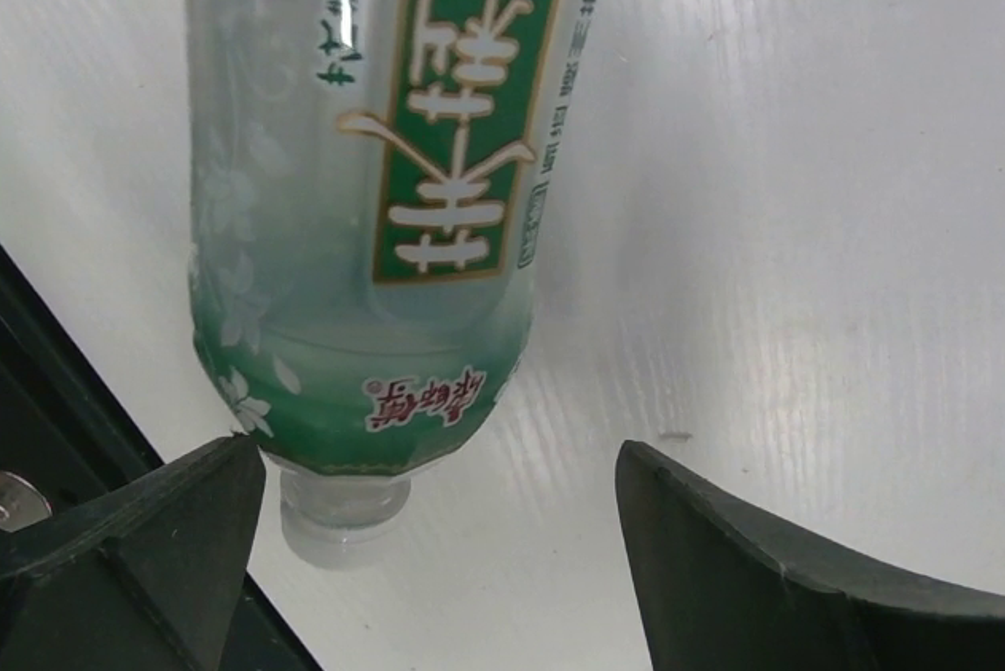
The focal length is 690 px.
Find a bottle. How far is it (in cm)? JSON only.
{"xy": [379, 93], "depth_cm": 8.7}
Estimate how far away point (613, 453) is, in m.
0.194
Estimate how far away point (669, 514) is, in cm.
10.9
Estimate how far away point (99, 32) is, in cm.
14.6
